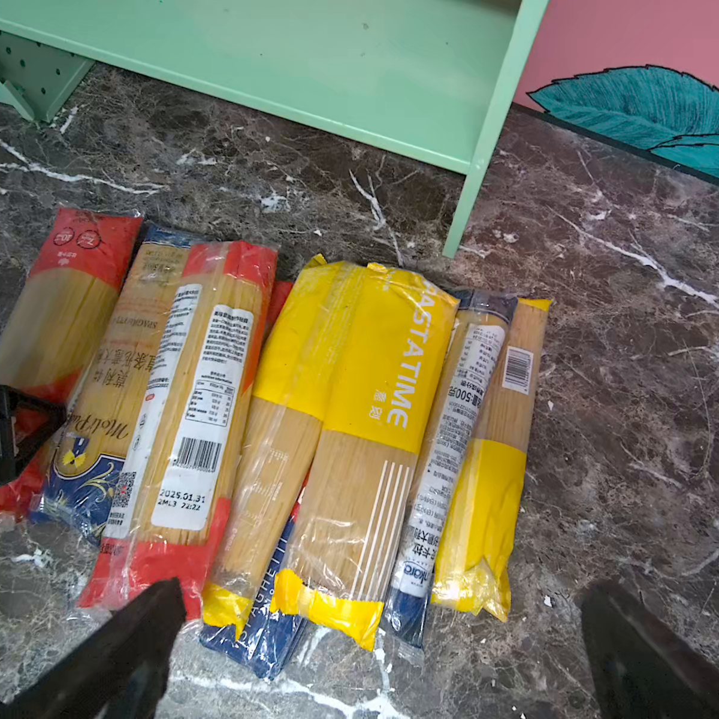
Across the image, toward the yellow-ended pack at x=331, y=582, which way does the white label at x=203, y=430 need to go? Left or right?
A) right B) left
A)
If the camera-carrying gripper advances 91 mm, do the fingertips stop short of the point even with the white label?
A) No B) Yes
B)
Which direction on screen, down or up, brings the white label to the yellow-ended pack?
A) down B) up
A)
